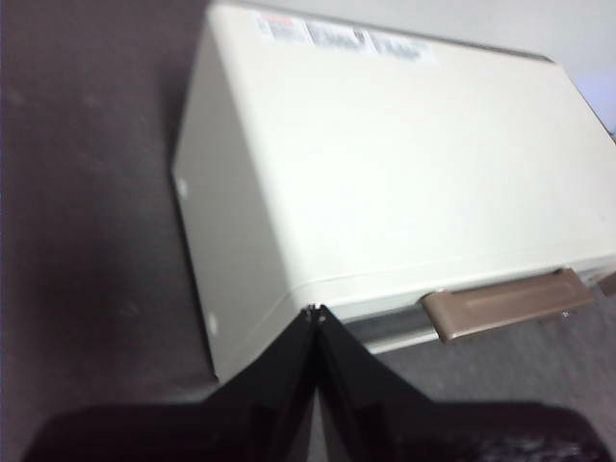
In this picture, the handle seen at 507,305 is left of the gripper or right?

From what I can see, right.

How far forward of the tool tip is the handle seen at 507,305, along the tool axis?

The handle seen at 507,305: 12.5 cm.

